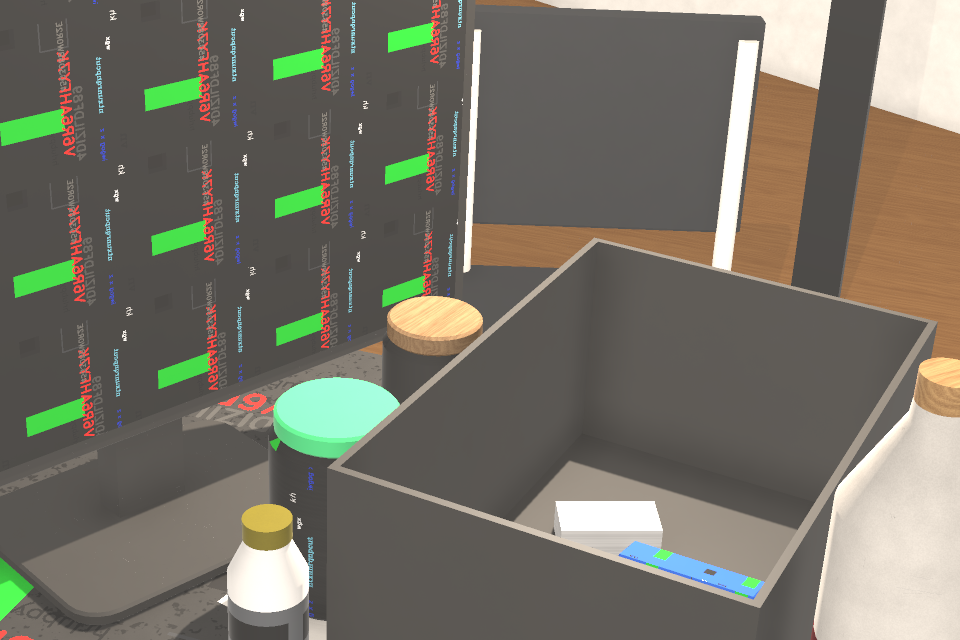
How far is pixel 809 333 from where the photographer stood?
1.215 m

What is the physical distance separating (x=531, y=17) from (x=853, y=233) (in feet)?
5.585

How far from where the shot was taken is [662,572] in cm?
89.2

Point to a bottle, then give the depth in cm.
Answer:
(268, 579), 99.6 cm

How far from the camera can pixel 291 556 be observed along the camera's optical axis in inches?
39.54

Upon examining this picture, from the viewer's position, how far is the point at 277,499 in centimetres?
108.9

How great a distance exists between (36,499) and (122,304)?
0.188 metres

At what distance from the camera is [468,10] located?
1.240 metres

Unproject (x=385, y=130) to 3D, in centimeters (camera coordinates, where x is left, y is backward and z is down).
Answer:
(6.8, -122.5, -13.7)

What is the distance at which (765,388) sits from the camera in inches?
49.20

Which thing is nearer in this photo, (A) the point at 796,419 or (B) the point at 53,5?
(B) the point at 53,5

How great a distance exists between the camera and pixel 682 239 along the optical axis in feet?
12.222

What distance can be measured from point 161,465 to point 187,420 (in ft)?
0.447

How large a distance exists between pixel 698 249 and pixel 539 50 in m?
1.439

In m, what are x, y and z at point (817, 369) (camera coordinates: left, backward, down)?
(-0.244, -1.224, 0.036)

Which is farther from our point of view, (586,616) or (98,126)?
(98,126)

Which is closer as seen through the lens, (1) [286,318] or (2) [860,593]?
(2) [860,593]

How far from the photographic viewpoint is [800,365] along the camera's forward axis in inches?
48.38
